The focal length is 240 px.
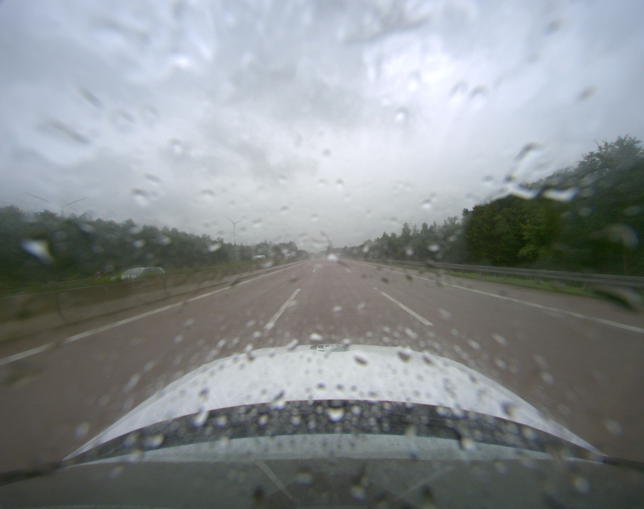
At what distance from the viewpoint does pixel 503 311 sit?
20.3 feet

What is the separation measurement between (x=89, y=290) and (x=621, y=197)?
31.3 metres

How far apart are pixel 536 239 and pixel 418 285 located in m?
24.4

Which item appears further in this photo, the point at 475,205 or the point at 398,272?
the point at 475,205

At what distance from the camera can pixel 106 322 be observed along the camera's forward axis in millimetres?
5694

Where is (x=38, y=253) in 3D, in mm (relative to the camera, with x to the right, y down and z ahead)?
(-52614, 22, 44093)

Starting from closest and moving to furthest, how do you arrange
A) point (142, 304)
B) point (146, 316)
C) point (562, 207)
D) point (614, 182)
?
point (146, 316) → point (142, 304) → point (614, 182) → point (562, 207)

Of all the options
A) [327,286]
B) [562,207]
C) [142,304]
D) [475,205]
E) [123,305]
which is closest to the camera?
[123,305]

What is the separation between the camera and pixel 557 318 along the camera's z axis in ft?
18.1

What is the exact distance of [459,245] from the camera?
46.5 metres

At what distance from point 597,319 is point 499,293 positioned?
136 inches

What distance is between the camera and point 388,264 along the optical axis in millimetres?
35282

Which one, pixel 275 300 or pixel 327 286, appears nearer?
pixel 275 300

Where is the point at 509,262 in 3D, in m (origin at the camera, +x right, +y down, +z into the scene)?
(24.33, 1.18, 32.11)

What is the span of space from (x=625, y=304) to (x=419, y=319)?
6.73 m

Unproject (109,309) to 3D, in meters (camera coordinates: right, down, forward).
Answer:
(-5.92, 1.52, 6.57)

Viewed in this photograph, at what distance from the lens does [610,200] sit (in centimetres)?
1837

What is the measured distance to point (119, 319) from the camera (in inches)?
237

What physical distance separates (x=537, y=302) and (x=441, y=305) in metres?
2.97

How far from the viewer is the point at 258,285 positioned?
499 inches

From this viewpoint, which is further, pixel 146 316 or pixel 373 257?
pixel 373 257

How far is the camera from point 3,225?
40467 mm

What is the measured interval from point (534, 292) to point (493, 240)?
3162 cm
